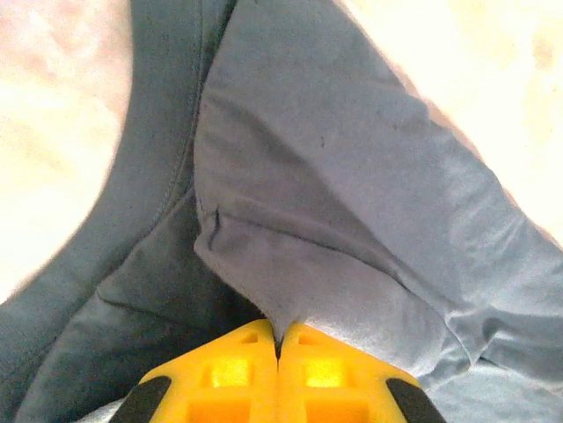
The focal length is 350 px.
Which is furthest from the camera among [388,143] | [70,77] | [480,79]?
[480,79]

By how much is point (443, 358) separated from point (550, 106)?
0.193 m

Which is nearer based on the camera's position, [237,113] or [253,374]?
[253,374]

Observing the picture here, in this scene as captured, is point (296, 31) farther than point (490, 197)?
No

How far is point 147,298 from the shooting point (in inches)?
5.79

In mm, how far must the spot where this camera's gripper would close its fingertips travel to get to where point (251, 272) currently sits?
54

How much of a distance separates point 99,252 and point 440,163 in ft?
0.610

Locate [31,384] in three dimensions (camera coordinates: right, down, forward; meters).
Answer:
(-0.100, 0.069, 0.140)

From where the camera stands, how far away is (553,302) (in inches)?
11.27

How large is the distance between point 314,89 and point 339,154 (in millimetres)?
33

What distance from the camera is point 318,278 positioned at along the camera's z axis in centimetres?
16.3

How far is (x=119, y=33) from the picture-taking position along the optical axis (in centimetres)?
12.8

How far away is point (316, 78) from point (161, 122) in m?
0.072

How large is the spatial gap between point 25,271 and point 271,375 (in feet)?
0.396

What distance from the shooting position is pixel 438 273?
220 mm

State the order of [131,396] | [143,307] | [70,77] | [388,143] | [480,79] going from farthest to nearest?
[480,79] > [388,143] > [143,307] > [70,77] > [131,396]

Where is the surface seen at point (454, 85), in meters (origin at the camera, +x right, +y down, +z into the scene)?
(0.105, -0.075, 0.201)

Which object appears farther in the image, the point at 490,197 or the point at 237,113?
the point at 490,197

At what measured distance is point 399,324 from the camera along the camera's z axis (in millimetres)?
195

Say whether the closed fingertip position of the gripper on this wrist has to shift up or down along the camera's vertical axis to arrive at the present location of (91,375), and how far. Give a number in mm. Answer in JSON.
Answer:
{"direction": "down", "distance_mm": 33}

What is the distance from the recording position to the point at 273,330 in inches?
3.34

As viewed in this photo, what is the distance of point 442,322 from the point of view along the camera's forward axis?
0.227 m

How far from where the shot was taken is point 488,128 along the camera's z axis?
8.74 inches

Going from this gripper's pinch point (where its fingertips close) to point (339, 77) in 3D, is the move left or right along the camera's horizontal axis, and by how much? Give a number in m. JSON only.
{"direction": "right", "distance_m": 0.029}

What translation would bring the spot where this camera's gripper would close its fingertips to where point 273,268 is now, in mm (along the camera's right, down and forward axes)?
(-2, -11, 58)

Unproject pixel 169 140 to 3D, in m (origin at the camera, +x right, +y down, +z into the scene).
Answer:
(-0.044, -0.031, 0.144)

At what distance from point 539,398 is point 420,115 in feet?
1.015
